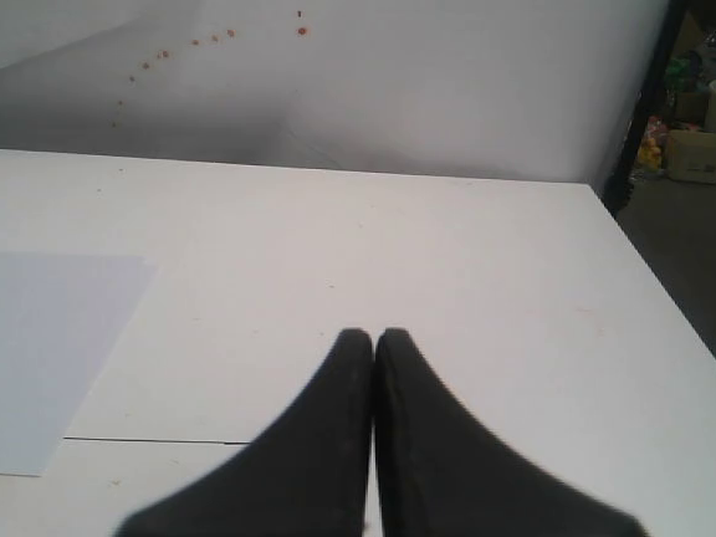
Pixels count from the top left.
### From the camera's point of view, is point 178,86 more than 1400 millimetres away?
A: Yes
B: No
B

### How far away from the viewer does point 117,257 sit?
A: 291 millimetres
B: 159 millimetres
C: 530 millimetres
C

### I need the actual distance from point 117,257 to point 362,56, not the on-screen one.
A: 359 millimetres
B: 706 millimetres
A

